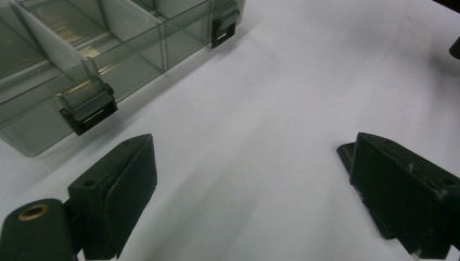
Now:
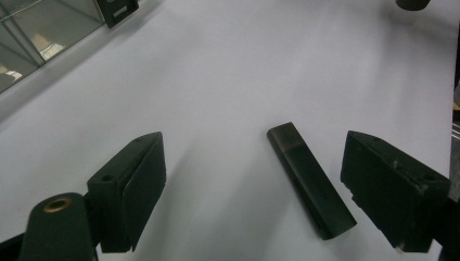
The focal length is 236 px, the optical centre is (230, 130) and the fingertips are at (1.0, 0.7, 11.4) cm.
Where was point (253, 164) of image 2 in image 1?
[326, 171]
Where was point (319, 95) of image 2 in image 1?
[378, 123]
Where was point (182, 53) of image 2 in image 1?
[266, 75]
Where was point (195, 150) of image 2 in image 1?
[274, 156]
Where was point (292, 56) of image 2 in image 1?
[354, 88]
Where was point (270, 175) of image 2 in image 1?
[338, 183]
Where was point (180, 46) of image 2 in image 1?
[264, 68]
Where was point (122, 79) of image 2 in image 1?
[222, 90]
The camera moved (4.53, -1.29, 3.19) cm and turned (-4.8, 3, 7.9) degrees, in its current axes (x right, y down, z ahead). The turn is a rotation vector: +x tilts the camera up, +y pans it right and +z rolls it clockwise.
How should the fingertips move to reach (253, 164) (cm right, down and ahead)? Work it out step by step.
Match in image 1: (326, 171)
Lens distortion: small
Without the rotation = (326, 171) rotated by (4.8, -3, -7.9) degrees = (314, 138)
Disparity in x = 314 − 253 = 61 px
Pixels from centre = 314 − 230 = 84 px
Depth = (focal length × move right − pixels from centre × move ahead) ÷ disparity = (236 × 4.53 − 84 × 3.19) ÷ 61 = (1069.08 − 267.96) ÷ 61 = 801.12 ÷ 61 = 13.1 cm
Right of the camera = (x − centre x) × depth ÷ focal length = (253 − 230) × 13.1 ÷ 236 = 1.3 cm
Down from the camera = (y − centre y) × depth ÷ focal length = (164 − 130) × 13.1 ÷ 236 = 1.9 cm
From the fingertips = (right, down, depth) − fingertips = (1.3, 1.9, 13.1) − (1.0, 0.7, 11.4) = (0.3, 1.2, 1.7) cm
Between the fingers? maybe
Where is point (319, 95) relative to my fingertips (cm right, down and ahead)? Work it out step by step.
Match in image 1: (378, 123)
Lens distortion: small
Without the rotation = (378, 123) rotated by (4.8, -3, -7.9) degrees = (359, 85)
Disparity in x = 359 − 319 = 40 px
Pixels from centre = 359 − 230 = 129 px
Depth = (focal length × move right − pixels from centre × move ahead) ÷ disparity = (236 × 4.53 − 129 × 3.19) ÷ 40 = (1069.08 − 411.51) ÷ 40 = 657.57 ÷ 40 = 16.4 cm
Right of the camera = (x − centre x) × depth ÷ focal length = (319 − 230) × 16.4 ÷ 236 = 6.2 cm
Down from the camera = (y − centre y) × depth ÷ focal length = (95 − 130) × 16.4 ÷ 236 = -2.4 cm
From the fingertips = (right, down, depth) − fingertips = (6.2, -2.4, 16.4) − (1.0, 0.7, 11.4) = (5.2, -3.1, 5.0) cm
Between the fingers? no
